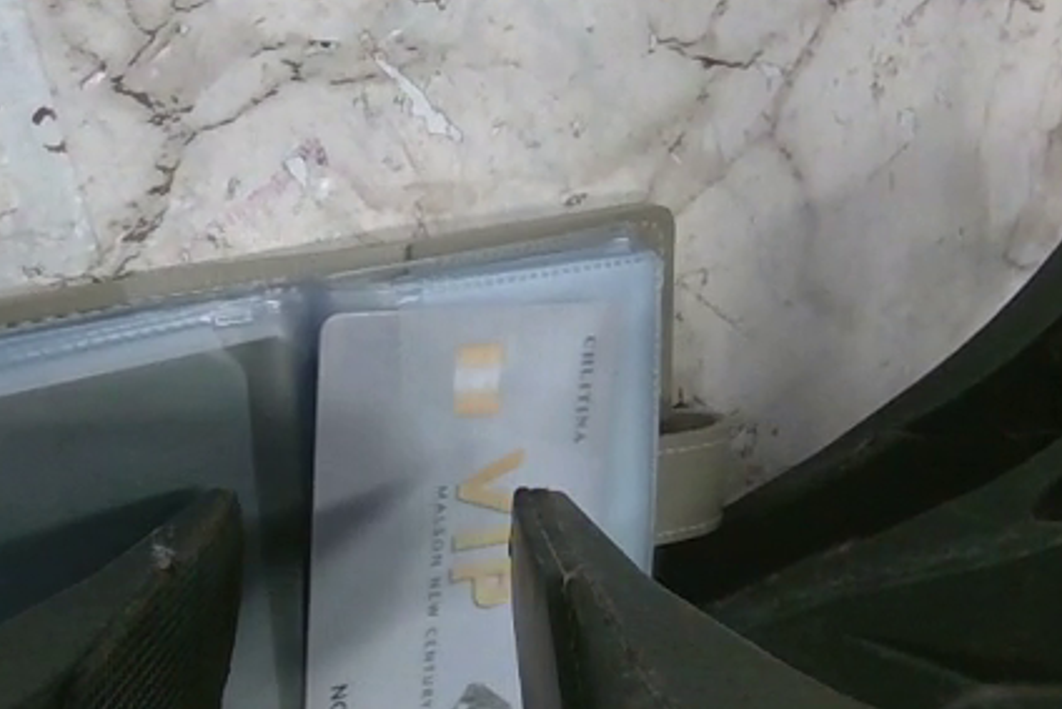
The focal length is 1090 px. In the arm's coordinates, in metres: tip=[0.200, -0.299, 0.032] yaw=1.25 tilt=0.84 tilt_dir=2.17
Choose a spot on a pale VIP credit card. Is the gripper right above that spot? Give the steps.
Pale VIP credit card: at (467, 412)
Going straight down, the gripper lands at: (333, 488)
Gap right in the picture ≈ 0.024 m
Gap up in the picture ≈ 0.008 m
Picture right, in the arm's axes = (cos(yaw), sin(yaw)) = (cos(1.25), sin(1.25)) = (0.315, 0.949)
Picture up, in the arm's axes = (-sin(yaw), cos(yaw)) = (-0.949, 0.315)
Move = gap right × picture right + gap up × picture up = 0.024 × (0.315, 0.949) + 0.008 × (-0.949, 0.315) = (0.000, 0.025) m
Target = tip + move = (0.200, -0.299) + (0.000, 0.025) = (0.200, -0.274) m
Distance to move = √(0.000² + 0.025²) = 0.025 m
Lined up (within 0.02 m)? 0.025 ≥ 0.02, so no
